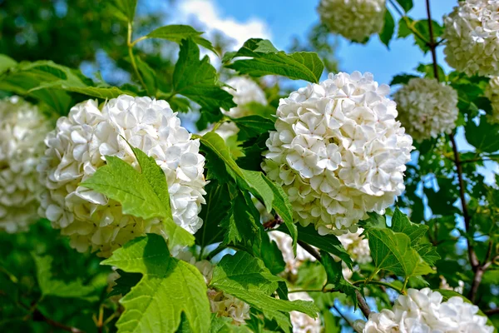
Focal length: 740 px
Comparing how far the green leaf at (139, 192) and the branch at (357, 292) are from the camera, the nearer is the green leaf.
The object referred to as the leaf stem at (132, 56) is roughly 0.043 m long.
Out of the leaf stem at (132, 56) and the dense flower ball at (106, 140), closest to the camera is the dense flower ball.
